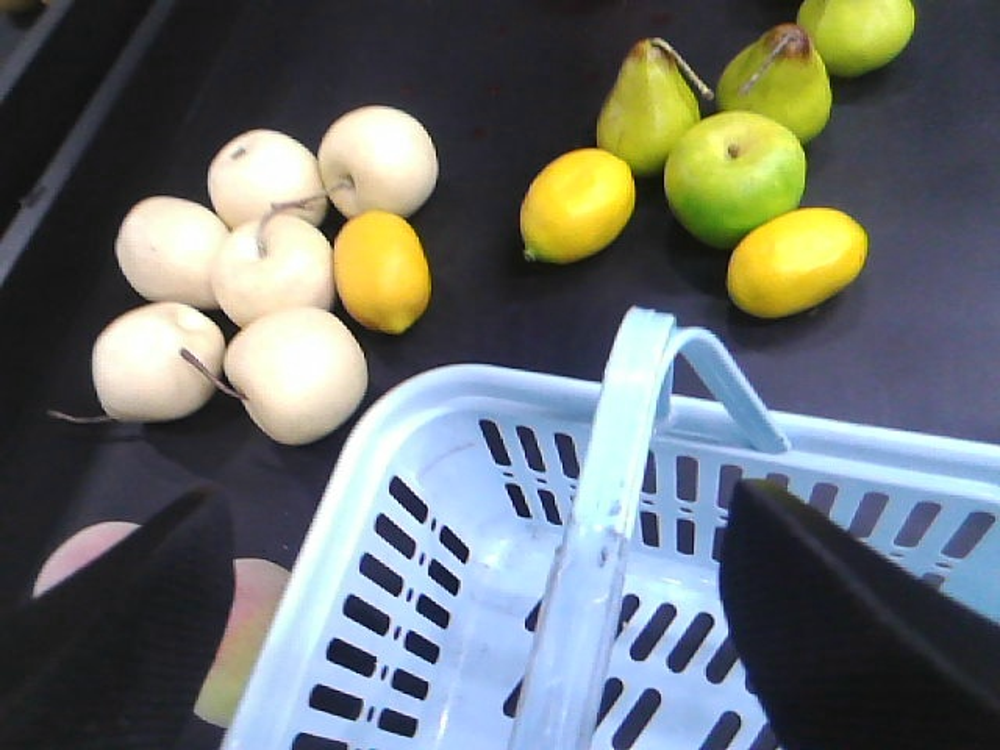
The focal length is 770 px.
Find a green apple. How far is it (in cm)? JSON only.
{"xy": [735, 172], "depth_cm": 45.4}
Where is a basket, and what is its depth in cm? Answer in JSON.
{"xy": [491, 488], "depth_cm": 38.7}
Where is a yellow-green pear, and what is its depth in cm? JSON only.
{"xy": [775, 78], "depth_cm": 48.3}
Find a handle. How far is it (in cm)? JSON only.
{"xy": [578, 617], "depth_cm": 16.5}
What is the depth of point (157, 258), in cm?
53.0
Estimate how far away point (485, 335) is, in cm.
51.3
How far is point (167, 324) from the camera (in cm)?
48.6
